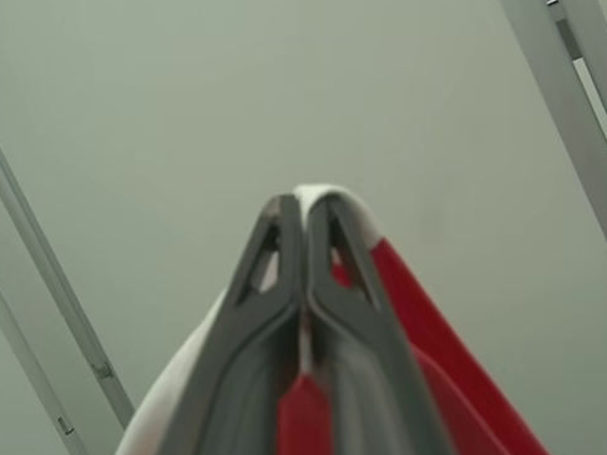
Operator: Length of the straight line joining point (593, 140) and point (146, 283)? Measure in mm.
Robot: 699 mm
Operator: distance camera point (531, 106)
Measure in mm.
Robot: 594 mm
Operator: Let me know the depth of point (514, 59). Measure in mm.
Robot: 582 mm
Operator: How far from the camera would you say point (590, 441) is? Measure in mm.
Robot: 712 mm
Operator: Tell me the distance between the camera and point (365, 111). Measure in mm.
Robot: 688 mm
Operator: Estimate the real-world distance between point (365, 111) and point (29, 355). Measure in mm.
Robot: 811 mm
Operator: Tell me: point (146, 283) or point (593, 140), which is nearer the camera?
Robot: point (593, 140)
